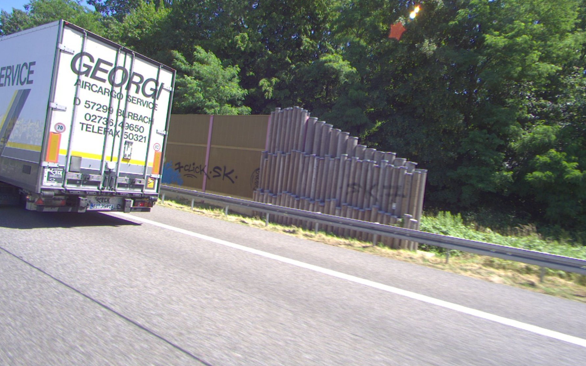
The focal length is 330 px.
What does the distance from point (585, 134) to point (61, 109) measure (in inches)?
1044

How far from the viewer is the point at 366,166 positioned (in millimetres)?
12492

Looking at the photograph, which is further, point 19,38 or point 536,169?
point 536,169

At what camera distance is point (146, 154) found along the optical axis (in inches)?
277

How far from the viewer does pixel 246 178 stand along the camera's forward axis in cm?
1623

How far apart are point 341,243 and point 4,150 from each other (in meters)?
8.41

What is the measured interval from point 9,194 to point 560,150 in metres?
28.9

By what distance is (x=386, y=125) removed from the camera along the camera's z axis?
23.3 metres

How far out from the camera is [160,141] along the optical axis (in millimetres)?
7329

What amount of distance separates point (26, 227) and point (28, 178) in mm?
917

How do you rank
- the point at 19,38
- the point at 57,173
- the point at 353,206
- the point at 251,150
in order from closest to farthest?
the point at 57,173, the point at 19,38, the point at 353,206, the point at 251,150

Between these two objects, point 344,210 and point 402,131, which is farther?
point 402,131

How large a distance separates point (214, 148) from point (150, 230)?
33.3ft

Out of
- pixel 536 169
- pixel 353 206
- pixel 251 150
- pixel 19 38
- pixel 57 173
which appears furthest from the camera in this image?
pixel 536 169

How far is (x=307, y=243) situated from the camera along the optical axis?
28.6 feet

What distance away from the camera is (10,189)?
7381 millimetres

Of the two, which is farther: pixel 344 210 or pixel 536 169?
pixel 536 169

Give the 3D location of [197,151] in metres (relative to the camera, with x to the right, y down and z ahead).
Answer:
(-5.30, -1.71, 18.21)

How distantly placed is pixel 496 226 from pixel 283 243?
18.2 meters

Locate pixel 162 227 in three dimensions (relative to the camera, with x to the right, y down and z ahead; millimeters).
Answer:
(-3332, 1097, 8421)

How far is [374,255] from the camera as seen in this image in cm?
833

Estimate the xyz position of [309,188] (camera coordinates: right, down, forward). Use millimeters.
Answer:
(704, 211, 13771)

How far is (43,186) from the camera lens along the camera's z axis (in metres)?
6.18
